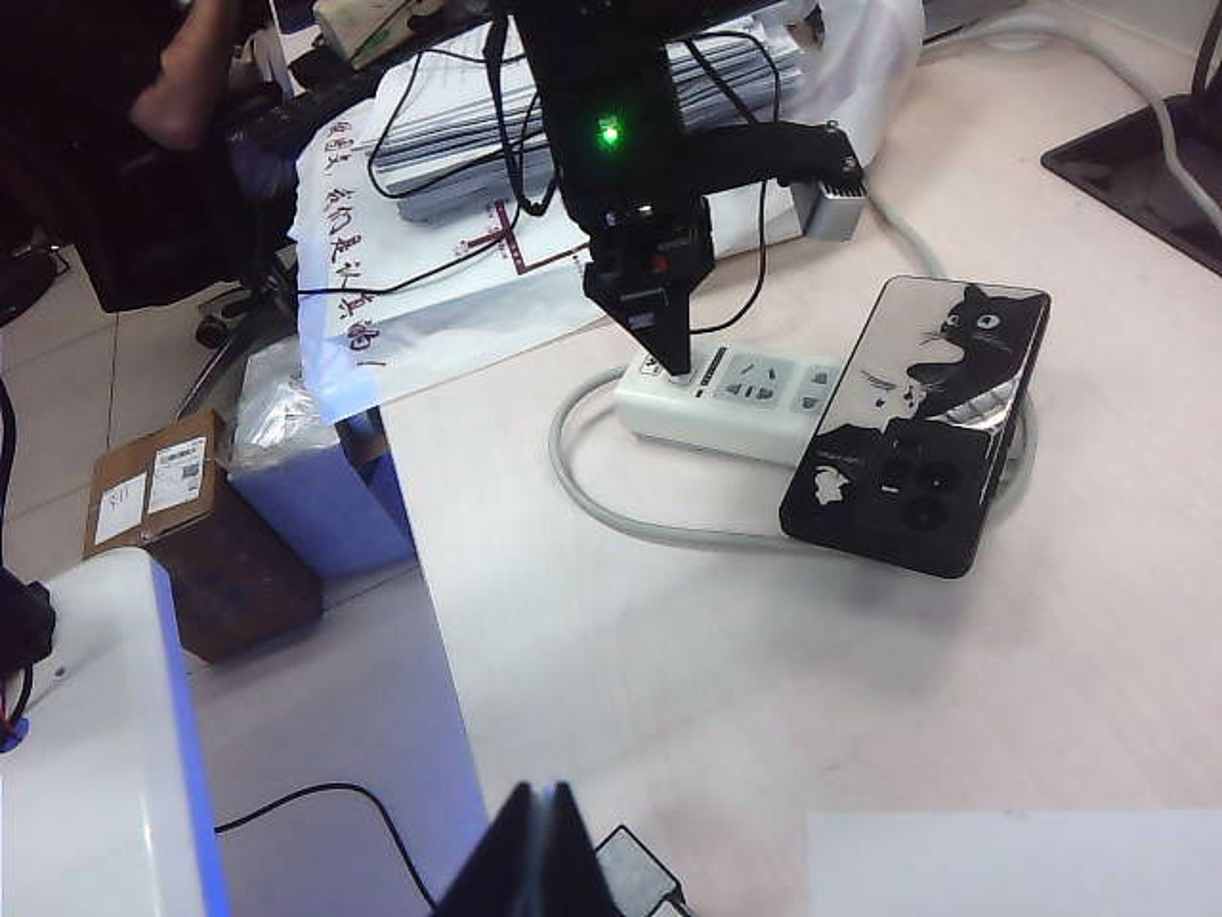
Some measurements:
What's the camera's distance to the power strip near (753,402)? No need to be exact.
Approximately 442 mm.

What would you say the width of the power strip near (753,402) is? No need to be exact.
Approximately 60 mm.

